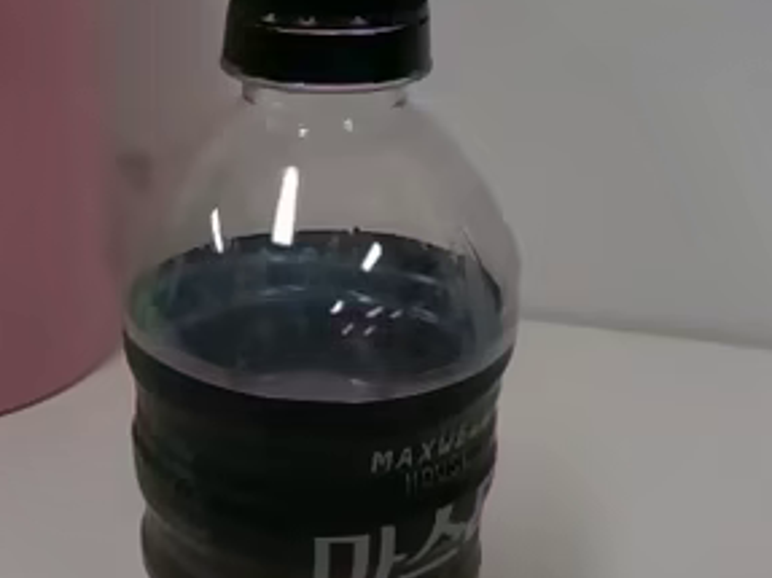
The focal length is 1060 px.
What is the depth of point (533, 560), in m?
0.309
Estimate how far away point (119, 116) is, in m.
0.449
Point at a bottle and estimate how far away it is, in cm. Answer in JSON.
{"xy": [318, 361], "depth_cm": 16.0}
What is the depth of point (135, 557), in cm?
31.5
